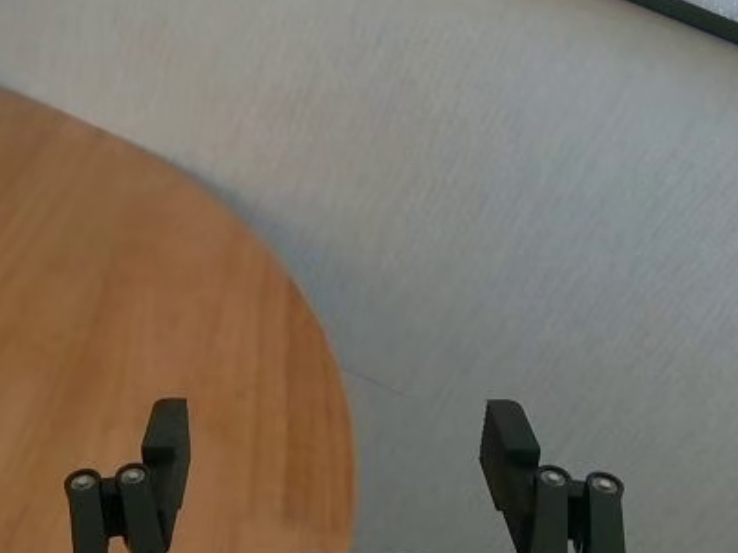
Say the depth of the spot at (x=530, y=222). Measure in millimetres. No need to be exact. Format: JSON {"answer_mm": 549}
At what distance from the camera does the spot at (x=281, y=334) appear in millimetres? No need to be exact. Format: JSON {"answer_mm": 437}
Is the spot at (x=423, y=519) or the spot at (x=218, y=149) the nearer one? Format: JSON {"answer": "spot at (x=218, y=149)"}
